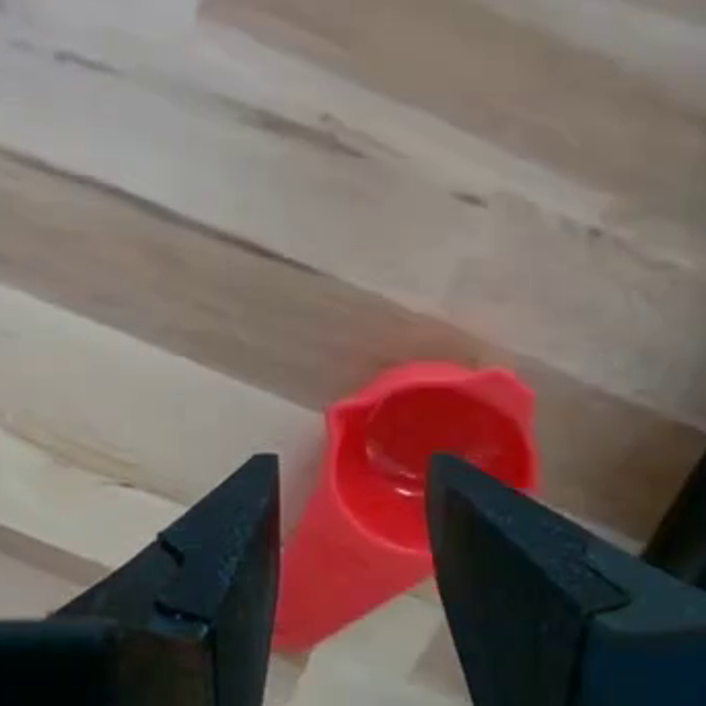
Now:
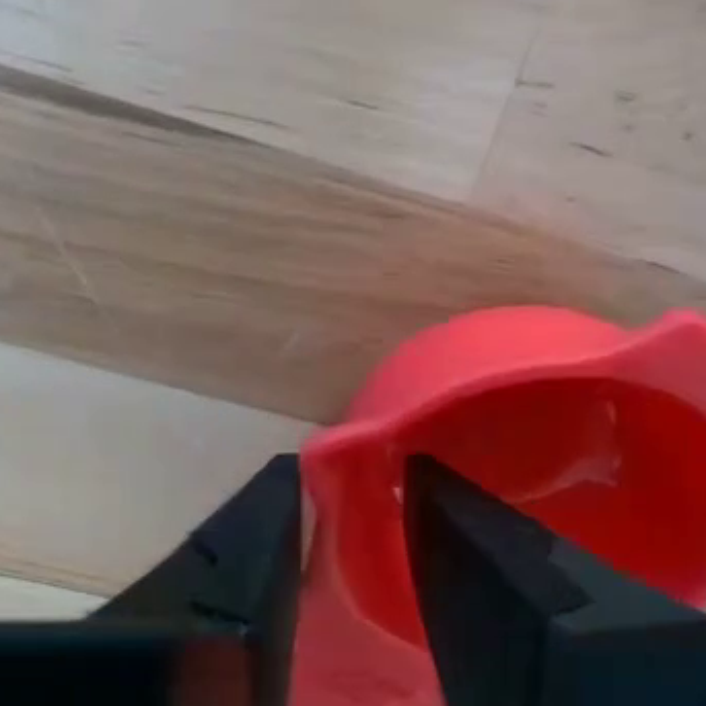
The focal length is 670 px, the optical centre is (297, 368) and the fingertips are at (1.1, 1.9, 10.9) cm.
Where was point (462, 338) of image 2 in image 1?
[403, 372]
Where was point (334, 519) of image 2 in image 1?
[335, 453]
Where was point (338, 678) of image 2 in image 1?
[332, 549]
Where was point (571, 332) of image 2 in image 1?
[449, 371]
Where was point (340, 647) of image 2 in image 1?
[333, 529]
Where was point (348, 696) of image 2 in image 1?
[335, 564]
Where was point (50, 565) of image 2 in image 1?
[184, 490]
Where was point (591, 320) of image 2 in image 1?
[461, 367]
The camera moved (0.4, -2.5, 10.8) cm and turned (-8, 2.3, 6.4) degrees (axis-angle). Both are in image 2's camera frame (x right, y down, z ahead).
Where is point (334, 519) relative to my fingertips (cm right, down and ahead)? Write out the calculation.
In image 1: (335, 453)
Lens distortion: small
With the camera's turn undone = (335, 453) rotated by (8, -2.3, -6.4) degrees = (312, 356)
Disparity in y = 356 - 519 = -163 px
Pixels from centre = 356 - 368 = -12 px
Depth = (focal length * move down - pixels from centre * move ahead) / disparity = (670 * (-2.5) - (-12) * 10.8) / (-163) = (-1675 - (-129.6)) / (-163) = -1545.4 / (-163) = 9.5 cm
Right of the camera = (x - centre x) * depth / focal length = (334 - 297) * 9.5 / 670 = 0.5 cm
Down from the camera = (y - centre y) * depth / focal length = (519 - 368) * 9.5 / 670 = 2.1 cm
Offset = (right, down, depth) - fingertips = (0.5, 2.1, 9.5) - (1.1, 1.9, 10.9) = (-0.6, 0.2, -1.4) cm
Would closing now pinch that exact spot? yes
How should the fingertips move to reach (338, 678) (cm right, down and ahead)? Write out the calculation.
In image 1: (332, 549)
Lens distortion: small
With the camera's turn undone = (332, 549) rotated by (8, -2.3, -6.4) degrees = (319, 448)
Disparity in y = 448 - 678 = -230 px
Pixels from centre = 448 - 368 = 80 px
Depth = (focal length * move down - pixels from centre * move ahead) / disparity = (670 * (-2.5) - 80 * 10.8) / (-230) = (-1675 - 864) / (-230) = -2539 / (-230) = 11.0 cm
Right of the camera = (x - centre x) * depth / focal length = (338 - 297) * 11.0 / 670 = 0.7 cm
Down from the camera = (y - centre y) * depth / focal length = (678 - 368) * 11.0 / 670 = 5.1 cm
Offset = (right, down, depth) - fingertips = (0.7, 5.1, 11.0) - (1.1, 1.9, 10.9) = (-0.4, 3.2, 0.1) cm
Would closing now pinch that exact spot? no
